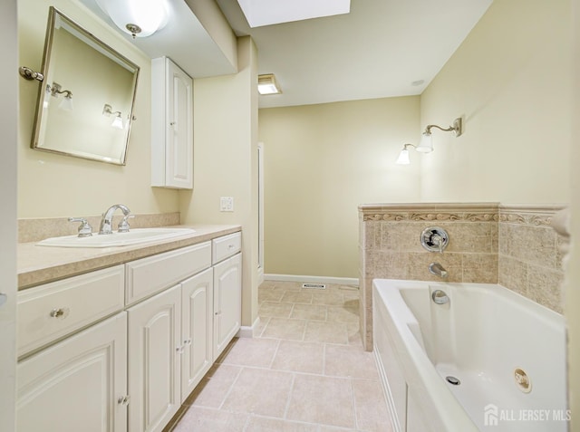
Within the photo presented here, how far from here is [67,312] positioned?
2.25 ft

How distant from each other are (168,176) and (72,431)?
1.42 metres

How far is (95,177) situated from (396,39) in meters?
2.39

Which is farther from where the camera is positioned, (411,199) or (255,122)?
(411,199)

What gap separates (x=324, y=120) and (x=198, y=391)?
3.03 meters

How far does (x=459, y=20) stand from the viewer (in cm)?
184

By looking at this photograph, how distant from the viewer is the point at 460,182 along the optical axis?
2.13 meters

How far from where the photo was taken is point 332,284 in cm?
321

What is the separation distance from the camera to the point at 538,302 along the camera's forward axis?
4.00 ft

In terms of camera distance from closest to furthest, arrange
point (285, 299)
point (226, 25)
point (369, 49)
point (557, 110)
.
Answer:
point (557, 110)
point (226, 25)
point (369, 49)
point (285, 299)

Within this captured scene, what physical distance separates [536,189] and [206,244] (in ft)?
5.84

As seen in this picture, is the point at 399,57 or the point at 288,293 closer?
the point at 399,57

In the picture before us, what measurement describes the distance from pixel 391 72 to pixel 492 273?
81.1 inches

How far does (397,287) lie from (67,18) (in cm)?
221

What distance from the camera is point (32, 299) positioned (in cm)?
61

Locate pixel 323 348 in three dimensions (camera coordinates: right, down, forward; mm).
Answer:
(239, 955, 1812)

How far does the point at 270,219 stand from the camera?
341cm

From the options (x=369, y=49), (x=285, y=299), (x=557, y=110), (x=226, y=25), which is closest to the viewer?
(x=557, y=110)

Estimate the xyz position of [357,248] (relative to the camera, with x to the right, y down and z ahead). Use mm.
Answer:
(851, 411, 3166)

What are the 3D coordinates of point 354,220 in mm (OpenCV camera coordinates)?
(822, 58, 3188)

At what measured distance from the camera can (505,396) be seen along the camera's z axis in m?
1.17

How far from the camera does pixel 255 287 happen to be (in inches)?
80.3

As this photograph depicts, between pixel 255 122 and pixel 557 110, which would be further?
pixel 255 122
